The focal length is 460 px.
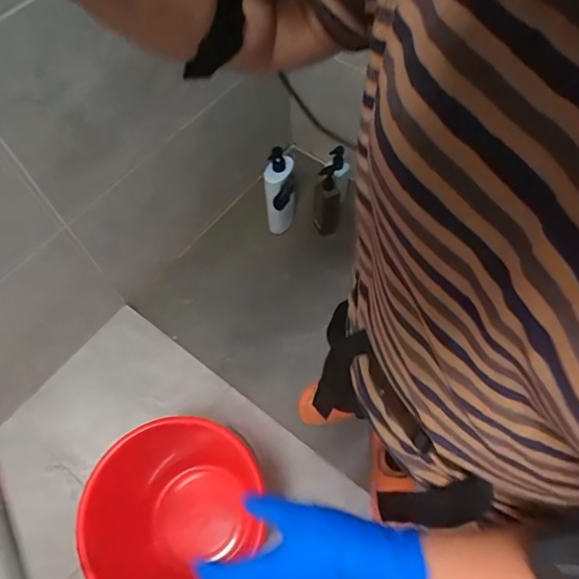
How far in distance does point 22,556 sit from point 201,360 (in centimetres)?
57.3

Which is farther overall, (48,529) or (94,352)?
(94,352)

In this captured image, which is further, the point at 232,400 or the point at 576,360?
the point at 232,400

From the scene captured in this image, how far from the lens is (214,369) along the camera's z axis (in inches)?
48.91

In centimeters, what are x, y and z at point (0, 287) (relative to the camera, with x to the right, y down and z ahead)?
(-61.5, -0.3, 98.1)

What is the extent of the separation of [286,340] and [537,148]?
44.92 inches

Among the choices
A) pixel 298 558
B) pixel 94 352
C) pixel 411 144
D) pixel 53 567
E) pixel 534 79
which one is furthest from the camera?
pixel 94 352

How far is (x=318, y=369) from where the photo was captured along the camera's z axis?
4.177ft

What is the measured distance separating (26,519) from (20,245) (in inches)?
24.21

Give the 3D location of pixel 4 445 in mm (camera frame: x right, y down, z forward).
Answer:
(-669, 367, 1081)

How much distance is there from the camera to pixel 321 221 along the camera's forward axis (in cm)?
135.6

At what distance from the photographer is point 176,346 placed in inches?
50.49

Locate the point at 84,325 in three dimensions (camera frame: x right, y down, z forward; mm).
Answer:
(-556, 97, 1247)

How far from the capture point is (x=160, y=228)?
1.31m

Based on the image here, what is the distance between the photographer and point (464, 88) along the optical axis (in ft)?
0.60

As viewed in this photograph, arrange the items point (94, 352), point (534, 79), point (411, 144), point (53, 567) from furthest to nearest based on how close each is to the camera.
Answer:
point (94, 352)
point (53, 567)
point (411, 144)
point (534, 79)

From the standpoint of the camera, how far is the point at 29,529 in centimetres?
102.8

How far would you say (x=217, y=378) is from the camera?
4.014ft

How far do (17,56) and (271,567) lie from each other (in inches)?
33.18

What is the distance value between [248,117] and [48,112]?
24.18 inches

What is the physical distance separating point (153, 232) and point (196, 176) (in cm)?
20.1

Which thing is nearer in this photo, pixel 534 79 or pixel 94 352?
pixel 534 79

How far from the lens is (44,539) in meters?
1.03
